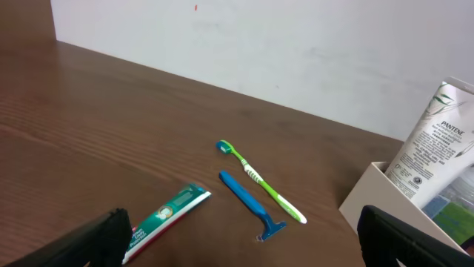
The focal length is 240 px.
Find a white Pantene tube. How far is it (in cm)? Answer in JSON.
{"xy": [435, 156], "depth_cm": 25.6}
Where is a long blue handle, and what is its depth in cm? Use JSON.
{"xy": [254, 206], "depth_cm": 30.0}
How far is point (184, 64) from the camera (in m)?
0.60
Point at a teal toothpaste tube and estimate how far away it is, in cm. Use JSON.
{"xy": [193, 193], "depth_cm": 29.8}
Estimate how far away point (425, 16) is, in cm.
47.2
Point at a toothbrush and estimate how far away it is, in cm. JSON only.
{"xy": [224, 147], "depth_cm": 39.7}
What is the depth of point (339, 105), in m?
0.59
